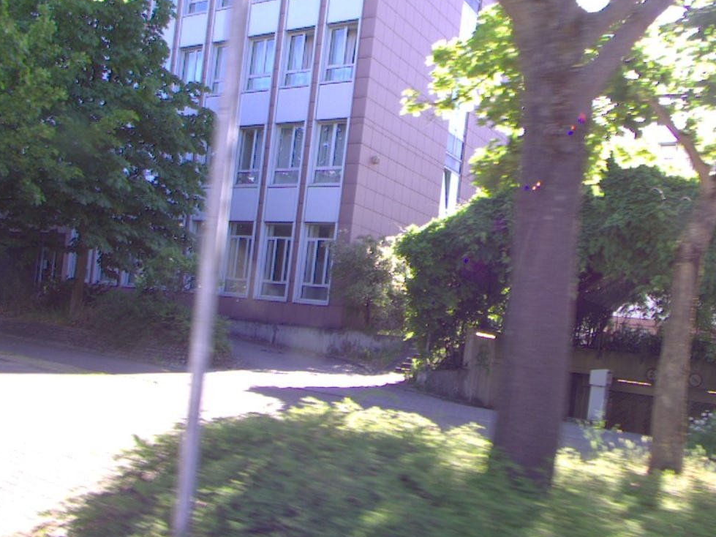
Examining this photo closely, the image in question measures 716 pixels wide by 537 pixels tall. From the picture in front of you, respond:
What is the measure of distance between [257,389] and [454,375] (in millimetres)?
7462

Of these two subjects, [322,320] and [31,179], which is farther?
[322,320]

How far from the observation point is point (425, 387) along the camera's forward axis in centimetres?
1826

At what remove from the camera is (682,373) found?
753 cm

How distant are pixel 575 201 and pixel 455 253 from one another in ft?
46.4

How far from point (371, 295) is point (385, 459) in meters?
18.6

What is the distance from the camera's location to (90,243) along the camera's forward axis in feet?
61.3

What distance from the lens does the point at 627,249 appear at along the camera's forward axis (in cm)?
1577

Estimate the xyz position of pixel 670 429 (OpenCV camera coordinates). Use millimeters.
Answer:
(3357, 1654, 7478)

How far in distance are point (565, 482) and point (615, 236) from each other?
12.5 meters

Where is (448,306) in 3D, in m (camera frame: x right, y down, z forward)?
(2.31, 0.93, 18.20)

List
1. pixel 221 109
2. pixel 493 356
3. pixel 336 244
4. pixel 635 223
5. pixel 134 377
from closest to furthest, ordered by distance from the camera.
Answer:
pixel 221 109 → pixel 134 377 → pixel 635 223 → pixel 493 356 → pixel 336 244

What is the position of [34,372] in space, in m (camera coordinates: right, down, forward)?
(-5.59, 1.74, 12.66)

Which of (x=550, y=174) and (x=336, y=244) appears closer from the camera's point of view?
(x=550, y=174)

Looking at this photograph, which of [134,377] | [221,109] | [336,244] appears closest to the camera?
[221,109]

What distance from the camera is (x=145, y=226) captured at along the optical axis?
2133cm

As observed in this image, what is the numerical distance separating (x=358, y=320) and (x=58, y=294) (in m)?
9.82

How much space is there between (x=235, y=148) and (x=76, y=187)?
59.4 feet

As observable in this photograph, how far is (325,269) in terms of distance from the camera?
25.6 meters

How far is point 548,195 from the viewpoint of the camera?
3919 mm

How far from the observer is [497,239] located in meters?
17.0

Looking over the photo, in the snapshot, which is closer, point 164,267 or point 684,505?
point 684,505

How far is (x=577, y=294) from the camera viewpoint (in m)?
3.89
